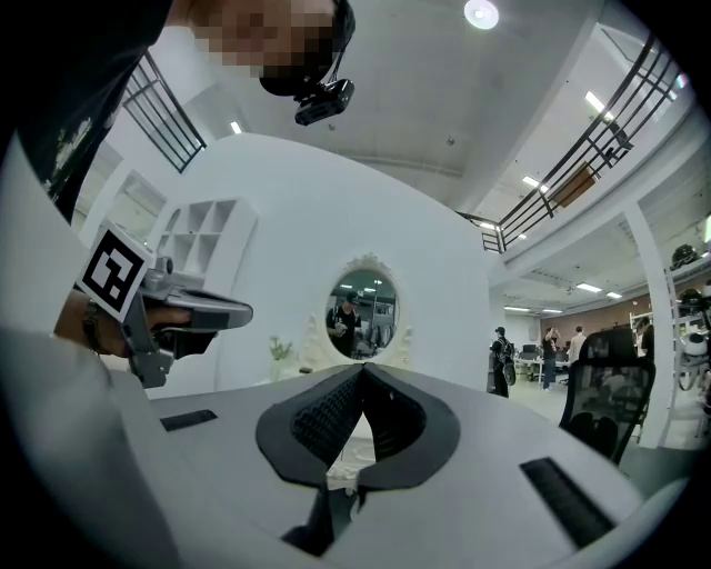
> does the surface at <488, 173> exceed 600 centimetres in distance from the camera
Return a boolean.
False
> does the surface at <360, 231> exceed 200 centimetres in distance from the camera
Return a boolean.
False
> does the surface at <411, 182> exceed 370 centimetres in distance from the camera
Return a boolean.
True
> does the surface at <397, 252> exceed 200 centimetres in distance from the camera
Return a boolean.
False
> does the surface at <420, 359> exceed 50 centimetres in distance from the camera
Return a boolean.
True
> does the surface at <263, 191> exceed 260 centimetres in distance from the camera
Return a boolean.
False
